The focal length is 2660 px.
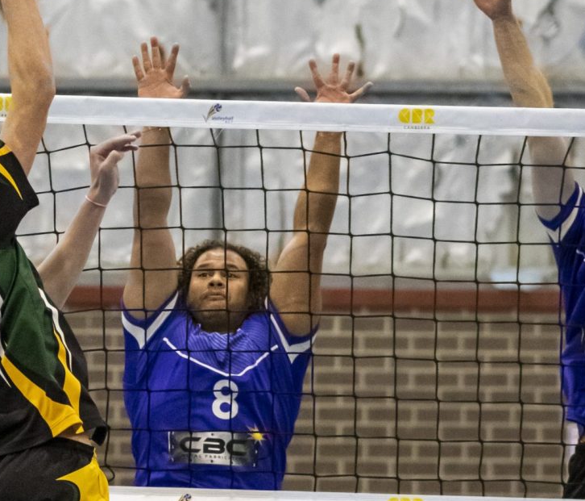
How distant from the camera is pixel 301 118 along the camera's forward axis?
898 cm

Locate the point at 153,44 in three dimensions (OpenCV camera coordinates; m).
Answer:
(-0.52, -0.76, 9.87)

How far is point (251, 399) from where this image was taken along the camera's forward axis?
29.8 feet

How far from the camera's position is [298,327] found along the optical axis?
9.18 meters

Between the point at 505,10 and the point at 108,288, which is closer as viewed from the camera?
the point at 505,10

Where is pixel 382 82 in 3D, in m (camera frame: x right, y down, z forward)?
(0.64, -1.19, 18.98)

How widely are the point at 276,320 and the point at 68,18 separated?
33.5 feet

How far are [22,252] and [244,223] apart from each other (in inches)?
478

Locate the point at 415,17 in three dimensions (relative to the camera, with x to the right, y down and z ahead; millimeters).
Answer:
(882, -1672, 19146)

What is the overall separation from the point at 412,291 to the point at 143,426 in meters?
9.02

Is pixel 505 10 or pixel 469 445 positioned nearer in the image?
pixel 505 10

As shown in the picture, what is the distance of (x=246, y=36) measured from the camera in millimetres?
19230

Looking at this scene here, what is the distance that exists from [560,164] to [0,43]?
34.4 ft

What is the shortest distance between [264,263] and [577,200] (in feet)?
4.42

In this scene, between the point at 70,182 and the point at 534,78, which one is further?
the point at 70,182

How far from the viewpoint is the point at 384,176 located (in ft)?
61.4

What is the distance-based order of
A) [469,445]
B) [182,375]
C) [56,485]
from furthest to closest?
[469,445]
[182,375]
[56,485]

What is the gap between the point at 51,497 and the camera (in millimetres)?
6294

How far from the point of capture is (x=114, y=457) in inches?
706

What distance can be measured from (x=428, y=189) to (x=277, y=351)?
987 cm

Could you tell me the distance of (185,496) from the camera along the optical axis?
861 centimetres

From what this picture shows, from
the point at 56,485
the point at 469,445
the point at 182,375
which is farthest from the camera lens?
the point at 469,445

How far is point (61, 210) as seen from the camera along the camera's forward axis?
18521mm
